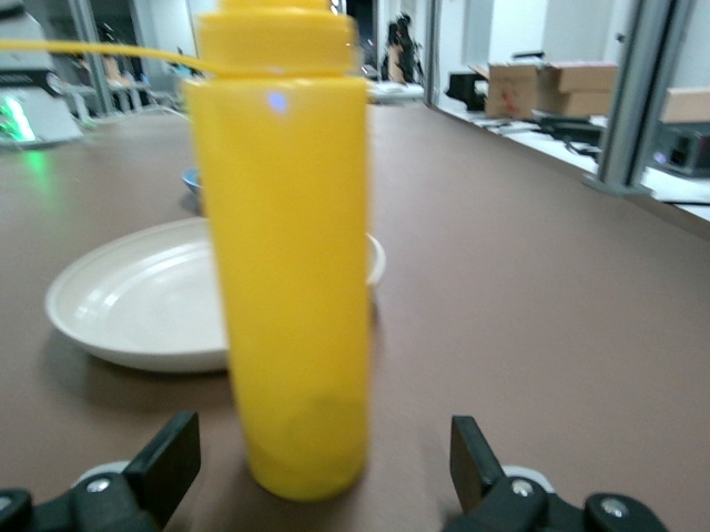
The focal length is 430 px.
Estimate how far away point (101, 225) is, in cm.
42.8
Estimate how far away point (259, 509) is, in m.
0.144
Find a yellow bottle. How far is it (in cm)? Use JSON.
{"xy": [280, 122], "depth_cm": 9.5}
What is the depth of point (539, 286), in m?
0.286
